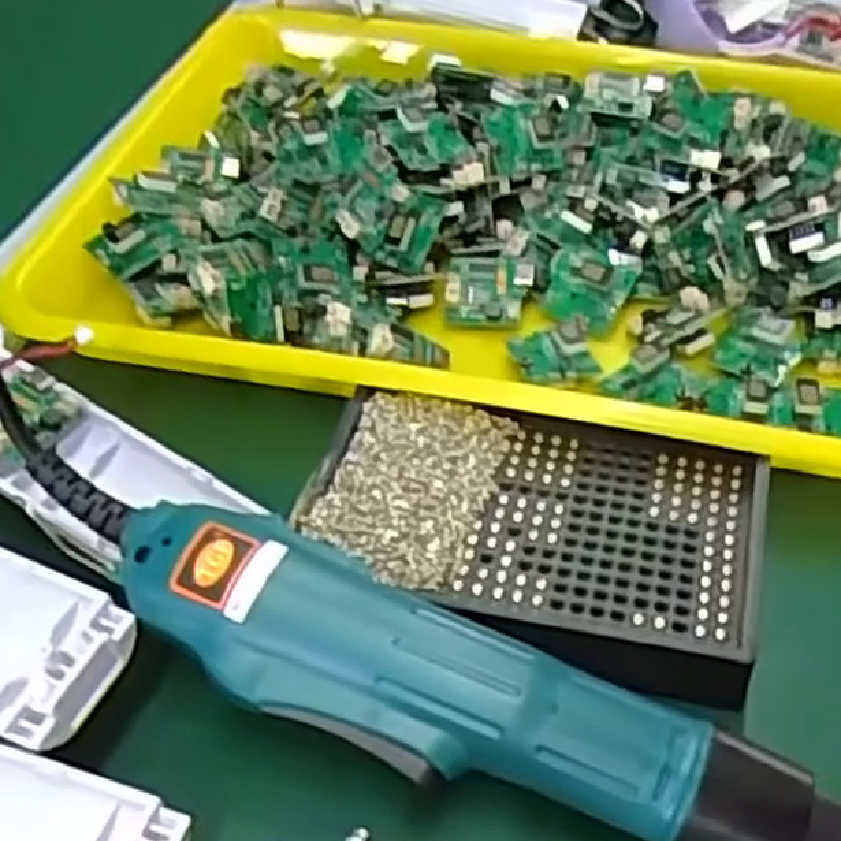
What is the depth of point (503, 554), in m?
0.32
